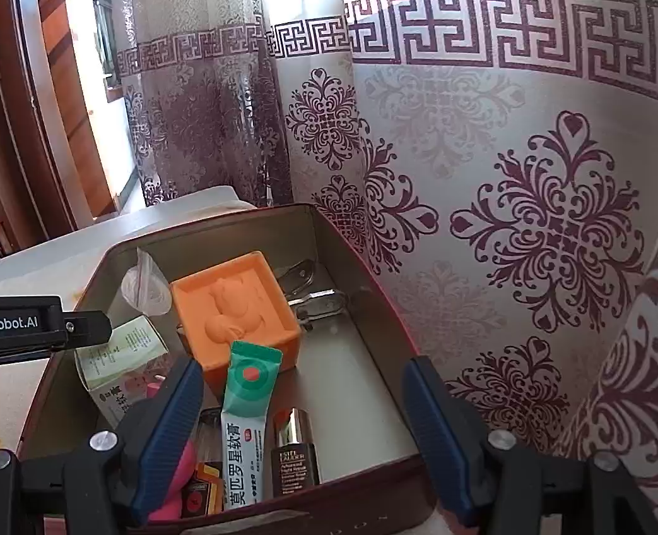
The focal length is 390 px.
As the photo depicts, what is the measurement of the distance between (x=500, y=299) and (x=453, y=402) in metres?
0.188

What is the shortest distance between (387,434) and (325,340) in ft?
0.273

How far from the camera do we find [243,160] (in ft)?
1.962

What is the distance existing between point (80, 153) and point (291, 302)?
2.564m

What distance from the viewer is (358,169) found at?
53.7cm

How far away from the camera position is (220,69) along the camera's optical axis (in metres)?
0.517

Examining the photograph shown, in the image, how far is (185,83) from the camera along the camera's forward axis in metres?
0.497

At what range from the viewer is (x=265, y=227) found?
1.041ft

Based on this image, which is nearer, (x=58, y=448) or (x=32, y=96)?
(x=58, y=448)

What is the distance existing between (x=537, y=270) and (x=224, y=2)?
0.547m

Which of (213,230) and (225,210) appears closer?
(213,230)

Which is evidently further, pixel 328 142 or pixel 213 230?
pixel 328 142

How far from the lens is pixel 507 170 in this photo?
20.4cm

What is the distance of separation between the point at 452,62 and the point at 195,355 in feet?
0.648

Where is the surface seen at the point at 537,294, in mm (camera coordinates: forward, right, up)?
(236, 142, -19)

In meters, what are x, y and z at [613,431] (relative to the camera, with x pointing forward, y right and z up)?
(0.088, 0.089, -0.050)

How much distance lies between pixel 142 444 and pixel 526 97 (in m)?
0.225

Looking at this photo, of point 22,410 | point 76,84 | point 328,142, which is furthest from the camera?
point 76,84

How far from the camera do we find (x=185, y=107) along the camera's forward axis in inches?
20.39

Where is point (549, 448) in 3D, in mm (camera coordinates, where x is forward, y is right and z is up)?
(250, 180, -145)

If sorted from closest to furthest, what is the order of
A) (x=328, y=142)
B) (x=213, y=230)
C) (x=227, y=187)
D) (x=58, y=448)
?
(x=58, y=448) → (x=213, y=230) → (x=328, y=142) → (x=227, y=187)

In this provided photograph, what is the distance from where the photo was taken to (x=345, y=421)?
0.627ft

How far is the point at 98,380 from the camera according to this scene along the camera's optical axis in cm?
16.6
